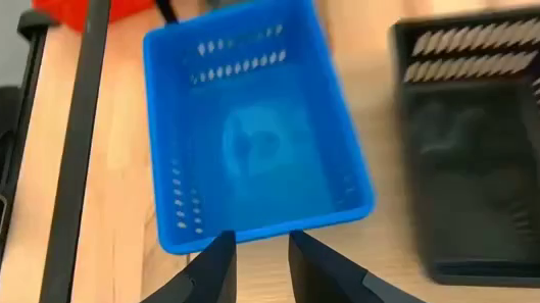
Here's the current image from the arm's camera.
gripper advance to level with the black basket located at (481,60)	14 cm
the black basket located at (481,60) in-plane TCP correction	Right 15 cm, up 6 cm
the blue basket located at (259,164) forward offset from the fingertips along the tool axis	14 cm
